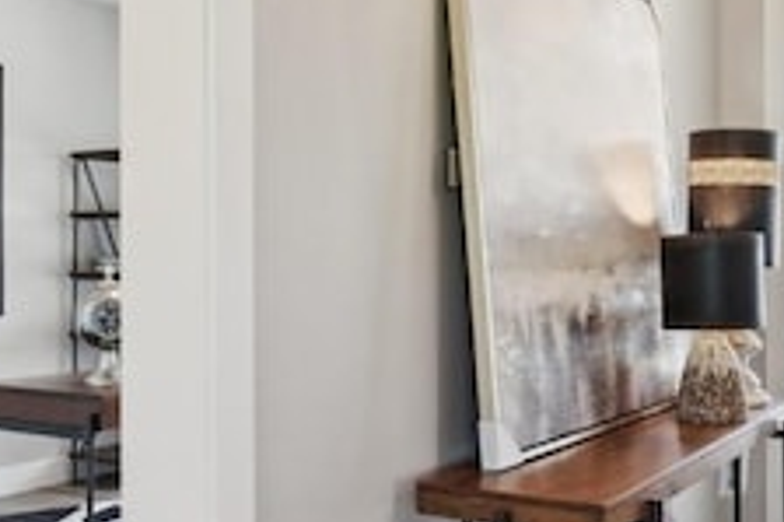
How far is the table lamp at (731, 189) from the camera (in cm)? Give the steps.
Edge pixels: (770, 129), (766, 266)
True size ≈ 37.0 cm
Size in pixels = √((770 - 766)² + (266 - 129)²) = 137 px
Focal length ≈ 1030 px
Depth = focal length × true size / size in pixels = 1030 × 37.0 / 137 = 278.2 cm
